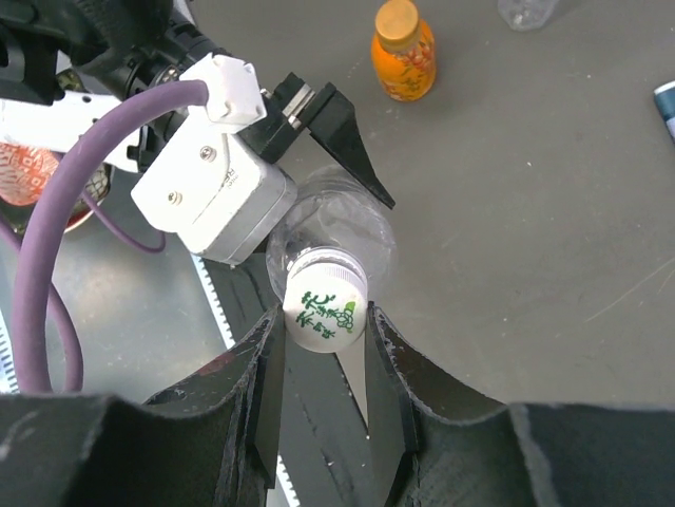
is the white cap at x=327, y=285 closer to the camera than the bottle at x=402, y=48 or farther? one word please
closer
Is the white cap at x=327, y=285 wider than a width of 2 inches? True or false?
false
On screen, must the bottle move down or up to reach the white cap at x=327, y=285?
down
